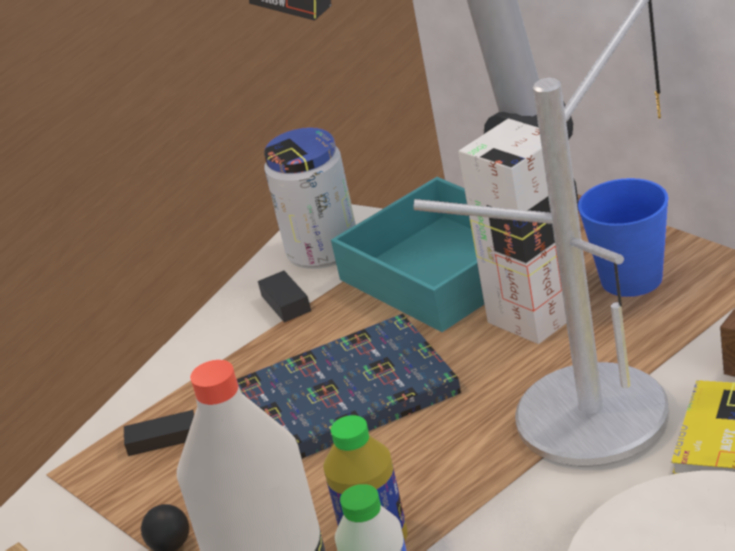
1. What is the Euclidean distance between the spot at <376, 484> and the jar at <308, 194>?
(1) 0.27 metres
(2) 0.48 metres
2
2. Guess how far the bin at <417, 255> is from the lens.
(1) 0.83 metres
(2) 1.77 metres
2
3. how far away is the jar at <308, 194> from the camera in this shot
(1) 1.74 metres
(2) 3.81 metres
1
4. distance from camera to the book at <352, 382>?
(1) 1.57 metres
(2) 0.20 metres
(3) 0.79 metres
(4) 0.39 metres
1
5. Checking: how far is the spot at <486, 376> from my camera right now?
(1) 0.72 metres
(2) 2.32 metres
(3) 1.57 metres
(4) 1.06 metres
3
